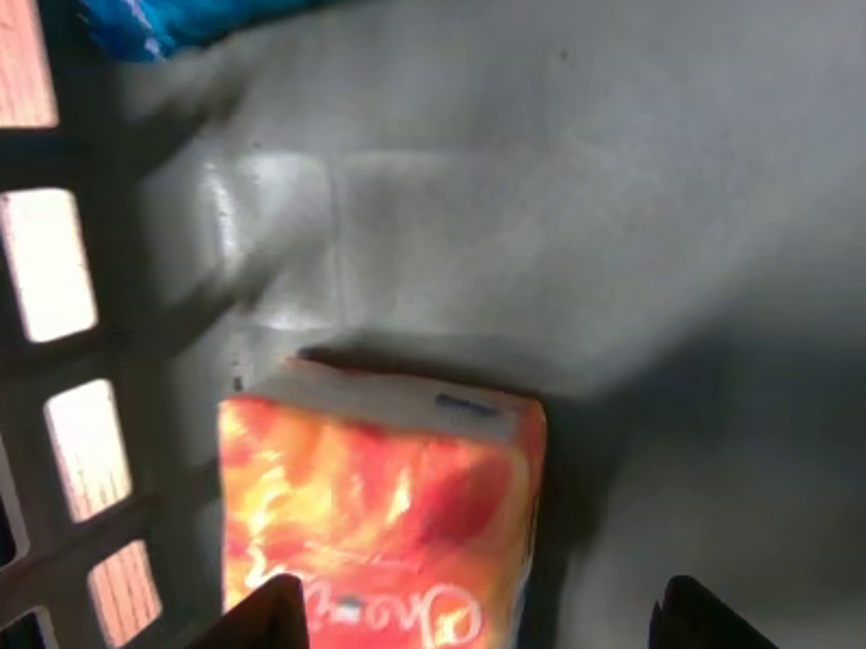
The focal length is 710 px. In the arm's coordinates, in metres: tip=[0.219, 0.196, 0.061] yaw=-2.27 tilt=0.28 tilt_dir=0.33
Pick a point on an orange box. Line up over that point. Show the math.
Orange box: at (379, 464)
Spot straight below the gripper: (496, 545)
Offset right in the image ≈ -0.020 m
Offset up in the image ≈ 0.012 m
Image right, in the arm's axes = (cos(yaw), sin(yaw)) = (cos(-2.27), sin(-2.27)) = (-0.644, -0.765)
Image up, in the arm's axes = (-sin(yaw), cos(yaw)) = (0.765, -0.644)
Move = offset right × image right + offset up × image up = -0.020 × (-0.644, -0.765) + 0.012 × (0.765, -0.644) = (0.022, 0.008) m
New position = tip + move = (0.219, 0.196) + (0.022, 0.008) = (0.241, 0.204) m
Length of the move = √(0.022² + 0.008²) = 0.023 m
Already lined up (within 0.02 m)? 0.023 ≥ 0.02, so no
